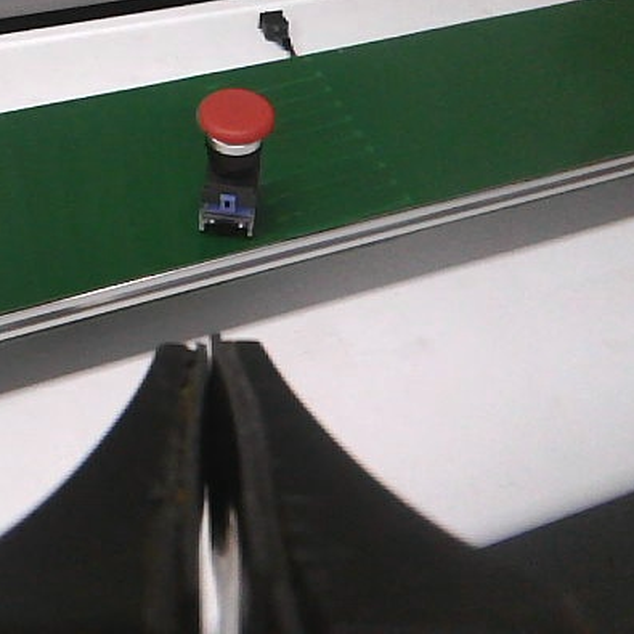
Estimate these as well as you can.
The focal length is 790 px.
- Measure the width of the red button @ [238, 116] from the image. Tell me briefly.
- 3.7 cm or so.
- What distance is the red button @ [238, 116] from the camera at? Answer in a sentence.
- It's 38.0 cm away.
